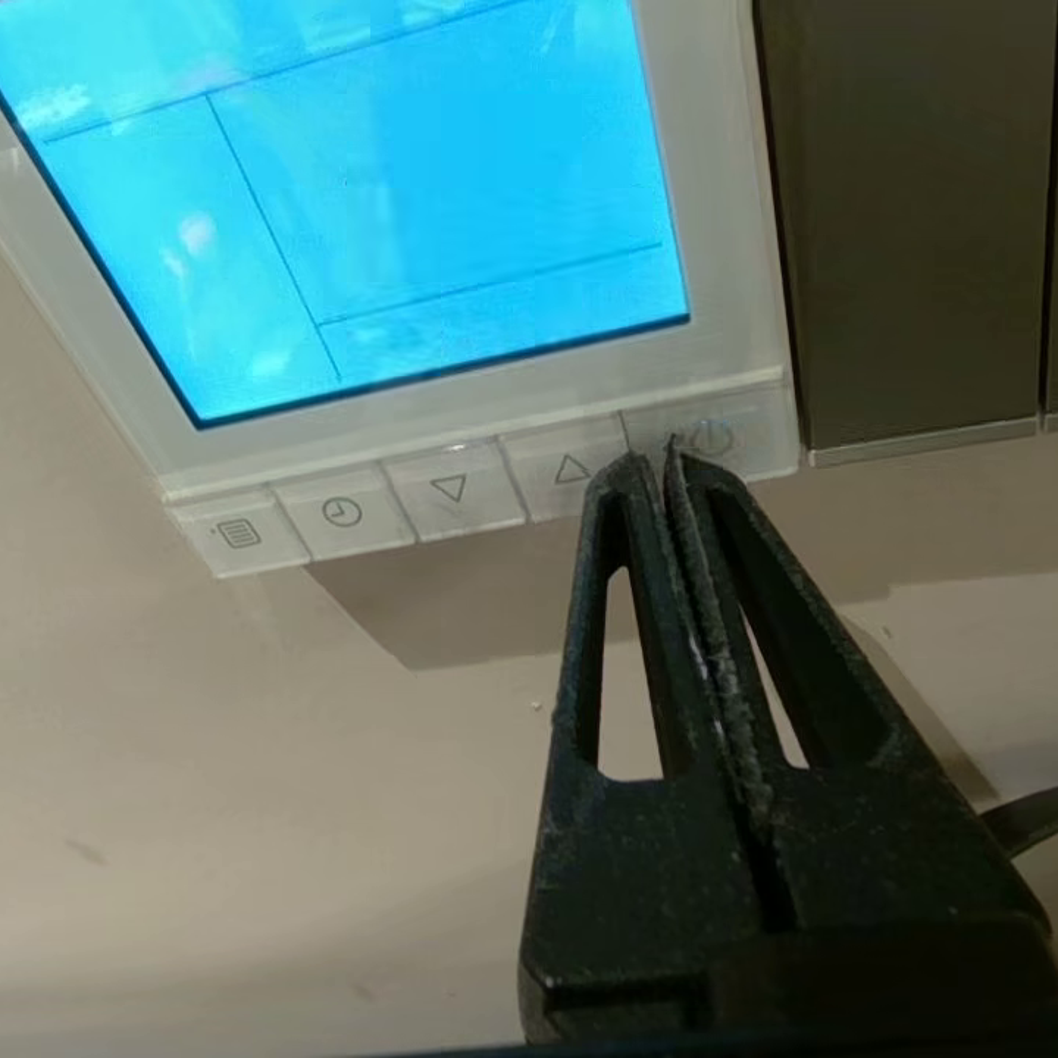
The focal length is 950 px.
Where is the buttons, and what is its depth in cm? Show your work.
Pixel: (396, 501)
Edge pixels: (193, 543), (796, 424)
Span in the image = √((796 − 193)² + (543 − 424)²) = 615 px
Real span ≈ 8.2 cm
Depth = focal length × real span / span in the image = 950 × 8.2 / 615 = 12.7 cm
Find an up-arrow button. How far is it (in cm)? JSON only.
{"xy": [563, 473], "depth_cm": 12.3}
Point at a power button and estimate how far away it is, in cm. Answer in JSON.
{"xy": [725, 435], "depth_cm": 11.7}
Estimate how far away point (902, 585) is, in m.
0.16
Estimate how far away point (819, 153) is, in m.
0.10
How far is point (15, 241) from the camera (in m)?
0.10
